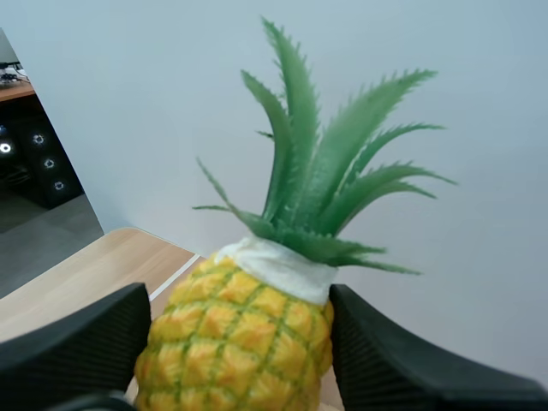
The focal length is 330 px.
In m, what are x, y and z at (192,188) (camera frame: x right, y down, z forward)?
(-0.137, -0.033, 0.545)

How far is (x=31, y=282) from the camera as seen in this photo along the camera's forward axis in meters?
0.581

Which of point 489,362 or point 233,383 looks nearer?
point 233,383

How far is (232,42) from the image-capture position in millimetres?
366

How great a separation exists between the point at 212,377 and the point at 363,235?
1.163 feet

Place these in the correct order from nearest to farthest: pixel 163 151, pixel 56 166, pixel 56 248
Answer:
1. pixel 163 151
2. pixel 56 248
3. pixel 56 166

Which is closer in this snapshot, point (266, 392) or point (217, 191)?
point (266, 392)

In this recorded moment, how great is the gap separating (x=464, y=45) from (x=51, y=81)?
65.1 centimetres

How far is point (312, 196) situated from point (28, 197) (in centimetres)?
259.7

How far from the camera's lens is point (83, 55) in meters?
0.510

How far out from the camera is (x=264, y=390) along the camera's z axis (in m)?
0.080

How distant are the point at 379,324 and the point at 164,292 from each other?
21.13 inches

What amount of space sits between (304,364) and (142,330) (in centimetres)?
5.7

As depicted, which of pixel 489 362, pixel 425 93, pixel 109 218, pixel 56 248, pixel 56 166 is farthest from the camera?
pixel 56 166

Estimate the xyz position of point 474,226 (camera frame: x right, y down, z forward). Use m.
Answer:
(0.199, 0.018, 0.330)

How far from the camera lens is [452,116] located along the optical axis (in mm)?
290

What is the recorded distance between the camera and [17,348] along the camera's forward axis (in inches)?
2.68

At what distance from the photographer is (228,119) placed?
428 mm

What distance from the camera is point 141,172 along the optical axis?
1.964 feet

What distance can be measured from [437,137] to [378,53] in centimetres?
9.4

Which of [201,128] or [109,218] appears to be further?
[109,218]

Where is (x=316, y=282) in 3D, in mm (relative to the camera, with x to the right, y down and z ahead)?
(12, 22, 99)

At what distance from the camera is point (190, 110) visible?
453mm
